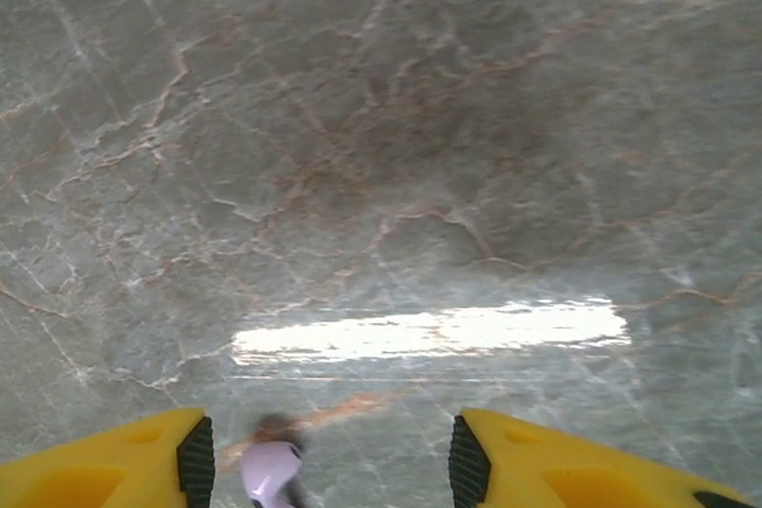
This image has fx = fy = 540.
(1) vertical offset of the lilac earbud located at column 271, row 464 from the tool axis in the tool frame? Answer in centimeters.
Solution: down: 4.6
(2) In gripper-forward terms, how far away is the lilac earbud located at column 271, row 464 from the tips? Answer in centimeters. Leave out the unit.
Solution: 3.2
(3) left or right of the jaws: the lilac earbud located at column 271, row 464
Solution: left
